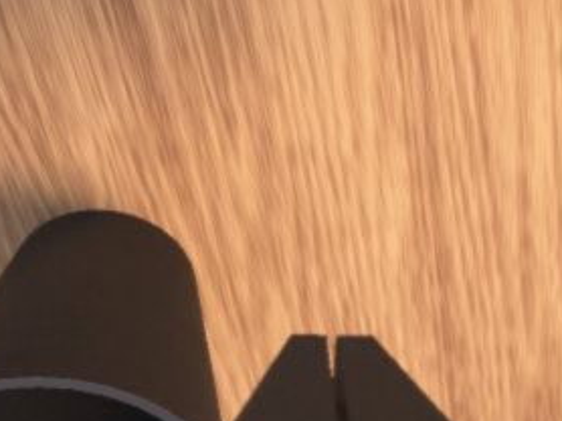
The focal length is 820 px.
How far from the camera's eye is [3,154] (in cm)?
23.7

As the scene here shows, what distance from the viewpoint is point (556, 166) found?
0.25m

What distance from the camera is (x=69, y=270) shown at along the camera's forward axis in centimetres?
21.8

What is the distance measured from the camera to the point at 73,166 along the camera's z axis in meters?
0.24

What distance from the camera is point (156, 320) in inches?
8.31

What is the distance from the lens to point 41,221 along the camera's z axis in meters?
0.25

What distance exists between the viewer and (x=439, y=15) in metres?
0.22

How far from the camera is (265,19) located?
0.22 meters
